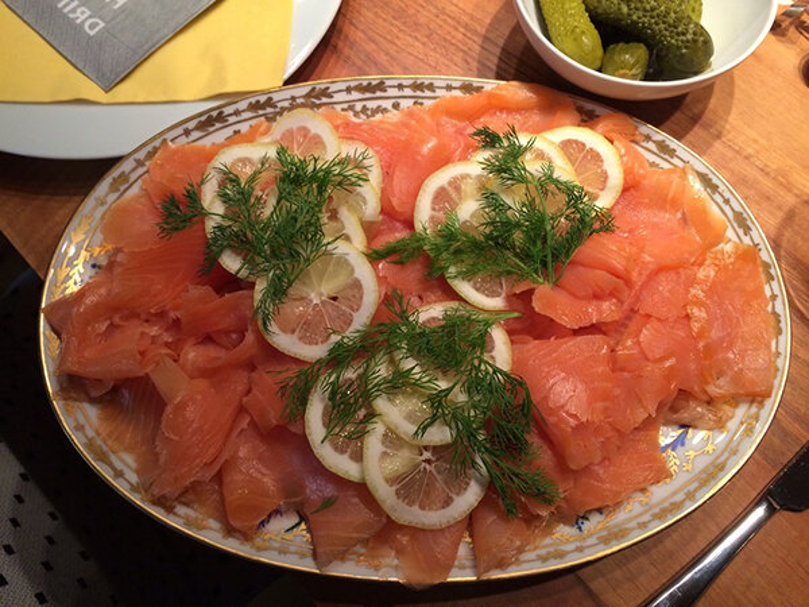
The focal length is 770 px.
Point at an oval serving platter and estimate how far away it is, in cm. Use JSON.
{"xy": [293, 546], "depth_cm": 37.4}
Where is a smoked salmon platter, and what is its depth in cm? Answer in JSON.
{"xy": [391, 314], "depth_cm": 38.1}
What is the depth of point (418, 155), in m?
0.405
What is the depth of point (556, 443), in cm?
37.0
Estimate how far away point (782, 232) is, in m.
0.446
